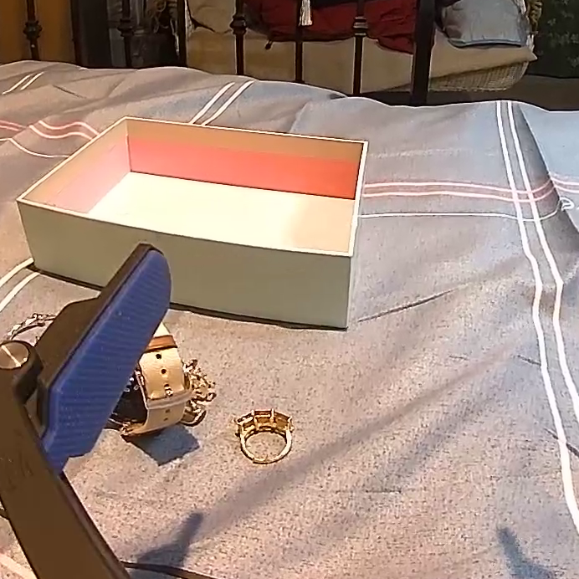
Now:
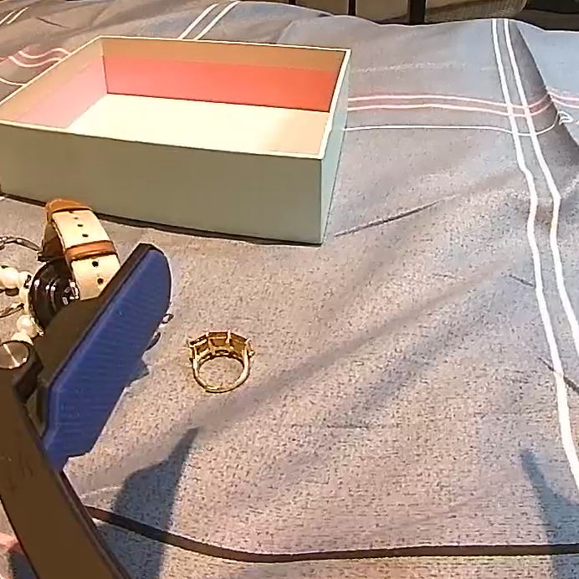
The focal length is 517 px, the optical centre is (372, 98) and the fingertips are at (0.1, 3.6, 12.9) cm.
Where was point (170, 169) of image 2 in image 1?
[205, 260]
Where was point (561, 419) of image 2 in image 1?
[564, 479]
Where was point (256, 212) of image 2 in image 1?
[286, 300]
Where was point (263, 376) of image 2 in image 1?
[304, 449]
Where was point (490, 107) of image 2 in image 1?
[496, 193]
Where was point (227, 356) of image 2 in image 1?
[270, 431]
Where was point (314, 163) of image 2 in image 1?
[343, 260]
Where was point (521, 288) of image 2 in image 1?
[528, 367]
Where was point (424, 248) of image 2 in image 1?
[441, 333]
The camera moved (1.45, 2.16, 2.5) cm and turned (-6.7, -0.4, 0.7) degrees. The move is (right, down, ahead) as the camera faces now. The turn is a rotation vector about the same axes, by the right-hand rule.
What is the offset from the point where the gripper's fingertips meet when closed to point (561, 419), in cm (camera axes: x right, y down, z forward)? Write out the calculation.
Same point in image 1: (564, 479)
Lens distortion: too large to triangulate
Depth by eye ≈ 14.4 cm
Right of the camera ≈ 6.5 cm
Down from the camera ≈ 11.1 cm
Offset = (right, down, depth) - fingertips = (6.5, 11.1, 14.4) - (0.1, 3.6, 12.9) = (6.4, 7.5, 1.5) cm
If I closed now, would that point be between the fingertips? no
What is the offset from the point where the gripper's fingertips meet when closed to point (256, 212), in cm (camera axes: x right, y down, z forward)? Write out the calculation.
Same point in image 1: (286, 300)
Lens distortion: large, but it has little effect on this depth
Corrected for the turn = (286, 300) rotated by (6.7, 0.4, -0.7) degrees = (295, 234)
Shift in x = 295 - 256 = 39 px
Pixels from centre = 295 - 372 = -77 px
Depth = (focal length × move right - pixels from centre × move ahead) / shift = (517 × 1.45 - (-77) × 2.5) / 39 = (749.65 - (-192.5)) / 39 = 942.15 / 39 = 24.2 cm
Right of the camera ≈ -5.6 cm
Down from the camera ≈ 5.6 cm
Offset = (right, down, depth) - fingertips = (-5.6, 5.6, 24.2) - (0.1, 3.6, 12.9) = (-5.7, 2.0, 11.3) cm
If I closed now, would that point be between the fingertips? no
